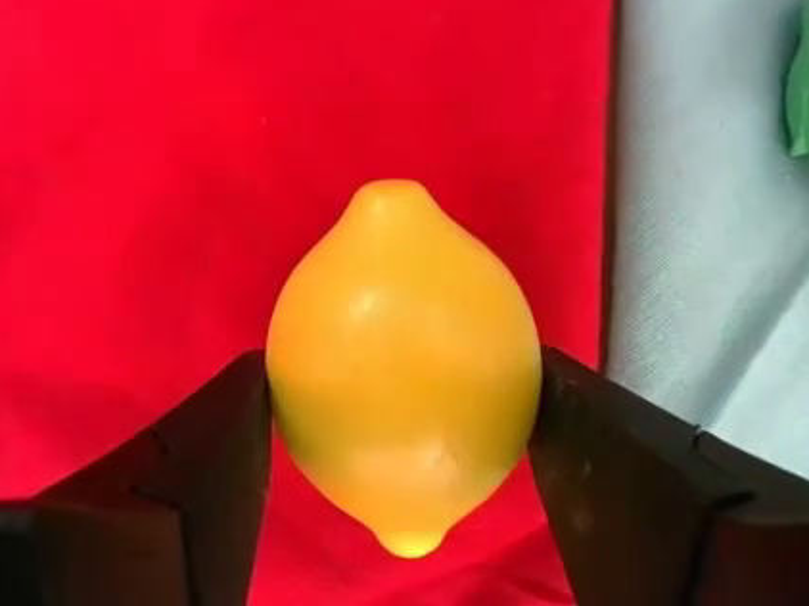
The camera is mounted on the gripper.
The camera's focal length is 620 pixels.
Input: For a robot that picked up the yellow lemon, which way would it carry it to reach the red cloth at 56,117, left or right in the frame?
Output: left
Input: With the red cloth at 56,117 as the fixed target, is the yellow lemon moved down or up in the image?
Output: up
Input: With an aperture of 0.7 inches, is the gripper too narrow for the yellow lemon?
Output: yep
